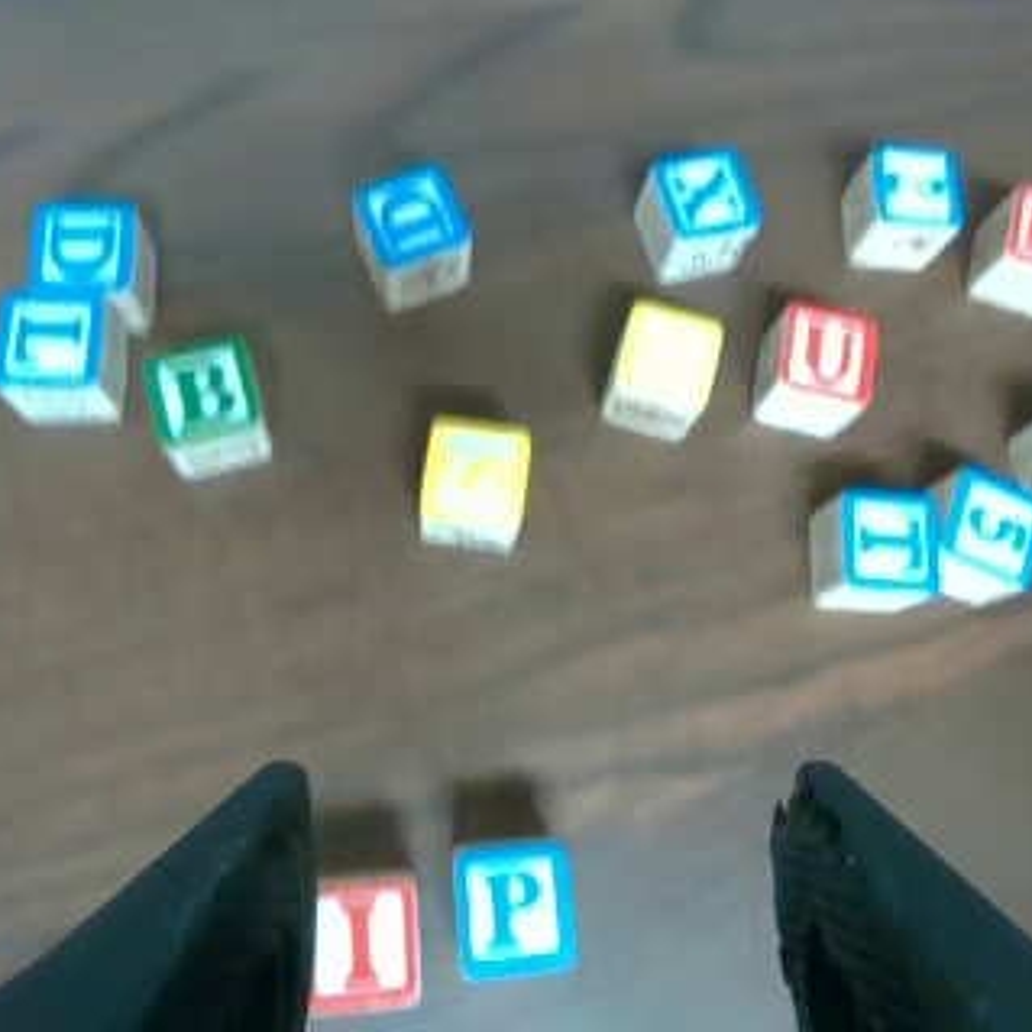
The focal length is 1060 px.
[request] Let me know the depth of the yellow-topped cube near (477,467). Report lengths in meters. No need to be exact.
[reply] 0.31 m.
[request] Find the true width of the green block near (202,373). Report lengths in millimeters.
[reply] 31 mm.
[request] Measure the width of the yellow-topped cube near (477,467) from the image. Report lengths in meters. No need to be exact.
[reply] 0.03 m.
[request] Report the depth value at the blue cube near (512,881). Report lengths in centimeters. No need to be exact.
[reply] 28 cm.
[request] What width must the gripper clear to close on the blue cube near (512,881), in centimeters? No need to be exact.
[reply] 3 cm.
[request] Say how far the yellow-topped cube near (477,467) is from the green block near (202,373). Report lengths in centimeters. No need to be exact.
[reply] 9 cm.
